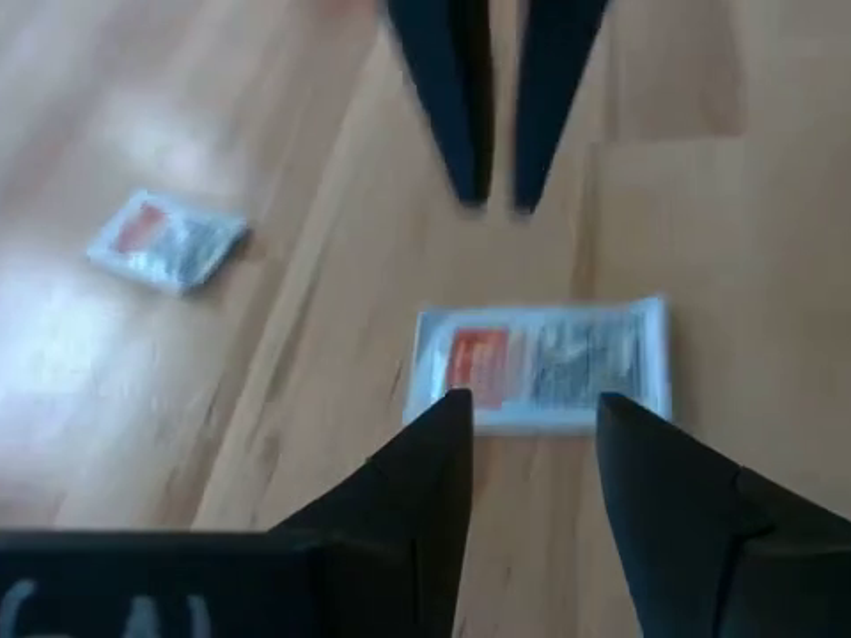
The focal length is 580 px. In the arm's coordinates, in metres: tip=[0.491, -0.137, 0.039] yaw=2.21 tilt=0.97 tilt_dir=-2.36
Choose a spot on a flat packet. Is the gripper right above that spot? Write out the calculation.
Flat packet: at (539, 362)
Spot straight below the gripper: (560, 472)
Offset right in the image: about -0.003 m
Offset up in the image: about 0.027 m
Image right, in the arm's axes = (cos(yaw), sin(yaw)) = (cos(2.21), sin(2.21)) = (-0.597, 0.803)
Image up, in the arm's axes = (-sin(yaw), cos(yaw)) = (-0.803, -0.597)
Move = offset right * image right + offset up * image up = -0.003 * (-0.597, 0.803) + 0.027 * (-0.803, -0.597) = (-0.020, -0.019) m
New position = tip + move = (0.491, -0.137) + (-0.020, -0.019) = (0.471, -0.156) m
Distance to move = sqrt((-0.020)^2 + (-0.019)^2) = 0.028 m
Lined up (within 0.02 m)? 0.028 >= 0.02, so no
